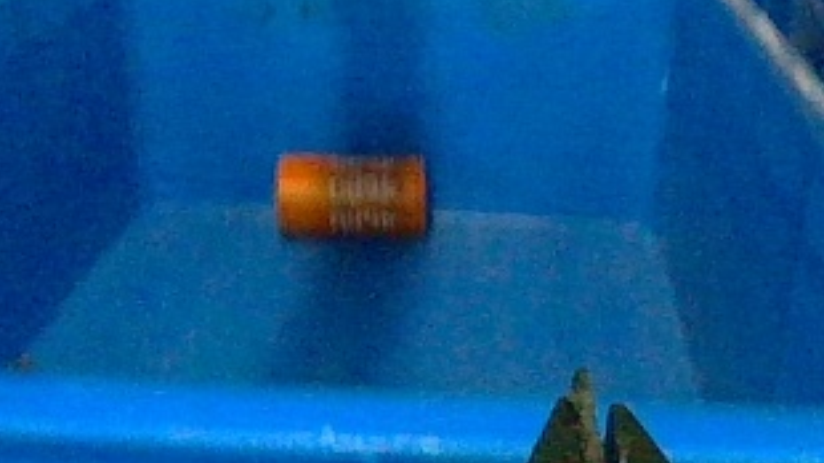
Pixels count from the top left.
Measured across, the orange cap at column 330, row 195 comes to 41 mm.
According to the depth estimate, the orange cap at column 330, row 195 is 555 mm from the camera.
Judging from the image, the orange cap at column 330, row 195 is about 77 mm long.
